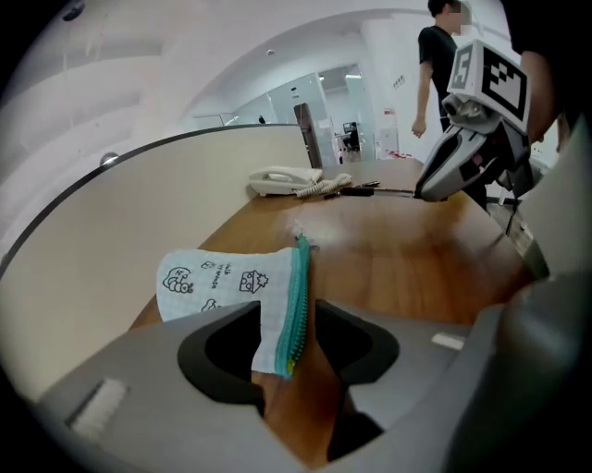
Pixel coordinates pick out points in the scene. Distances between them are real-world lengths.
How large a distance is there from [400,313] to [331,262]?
3.62 inches

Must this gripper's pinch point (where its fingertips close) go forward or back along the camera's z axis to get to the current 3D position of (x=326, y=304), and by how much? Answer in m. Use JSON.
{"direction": "back", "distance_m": 0.023}

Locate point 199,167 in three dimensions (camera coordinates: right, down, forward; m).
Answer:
(-0.241, -0.174, 0.303)

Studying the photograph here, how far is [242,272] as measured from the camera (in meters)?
0.143

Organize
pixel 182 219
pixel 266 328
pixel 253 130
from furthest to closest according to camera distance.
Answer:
pixel 253 130 > pixel 182 219 > pixel 266 328

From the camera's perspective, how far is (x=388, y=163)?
428 millimetres

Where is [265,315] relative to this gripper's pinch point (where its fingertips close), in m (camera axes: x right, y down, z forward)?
(-0.031, 0.018, 0.002)

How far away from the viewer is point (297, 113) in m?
1.281

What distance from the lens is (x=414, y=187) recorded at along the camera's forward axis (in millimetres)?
246

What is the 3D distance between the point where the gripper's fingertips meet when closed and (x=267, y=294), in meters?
0.035

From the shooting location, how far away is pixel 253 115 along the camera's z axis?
2.917 meters

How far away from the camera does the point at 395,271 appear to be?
128mm

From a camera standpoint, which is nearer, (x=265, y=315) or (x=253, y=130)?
(x=265, y=315)

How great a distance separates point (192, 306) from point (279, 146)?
75.6 cm

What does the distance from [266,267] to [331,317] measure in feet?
0.299

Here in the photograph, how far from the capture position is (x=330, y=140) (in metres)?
2.851

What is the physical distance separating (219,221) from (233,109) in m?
4.463

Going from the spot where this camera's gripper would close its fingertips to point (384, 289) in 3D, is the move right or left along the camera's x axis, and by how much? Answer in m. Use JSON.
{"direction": "right", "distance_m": 0.083}

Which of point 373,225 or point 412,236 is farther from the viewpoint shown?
point 373,225

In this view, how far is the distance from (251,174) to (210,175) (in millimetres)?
125

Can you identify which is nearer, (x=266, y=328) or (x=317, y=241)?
(x=266, y=328)

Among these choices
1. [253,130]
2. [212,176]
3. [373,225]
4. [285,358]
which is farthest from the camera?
[253,130]

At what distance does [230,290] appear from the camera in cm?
12.8

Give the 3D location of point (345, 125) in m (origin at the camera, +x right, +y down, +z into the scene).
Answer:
(1.351, -2.793, 2.891)

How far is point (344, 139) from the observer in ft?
10.257

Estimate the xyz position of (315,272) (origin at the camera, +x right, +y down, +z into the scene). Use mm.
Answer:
(28, 46, 162)

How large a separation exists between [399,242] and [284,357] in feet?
0.589
